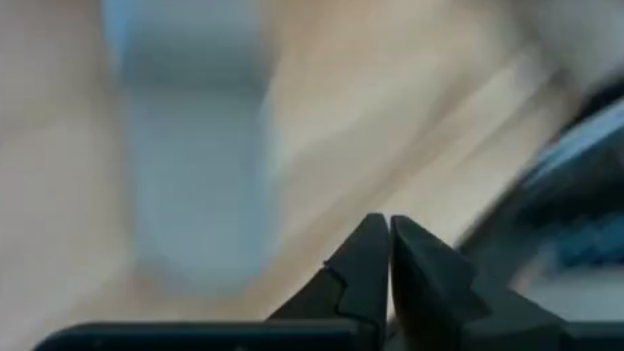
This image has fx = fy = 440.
Query: How far is the spot at pixel (x=611, y=38) from me, looking through this camera in centimetres? A rough figure will do. Say it as you would aloud.
Result: forty-five centimetres
Query: How much further from the lens than the spot at pixel (x=72, y=225) is the spot at pixel (x=244, y=149) in centimetres? A rough figure will do. Say it as you would aloud.
Result: four centimetres
Query: Could you check which is nearer to the camera, the spot at pixel (x=595, y=98) or the spot at pixel (x=232, y=229)?
Result: the spot at pixel (x=232, y=229)
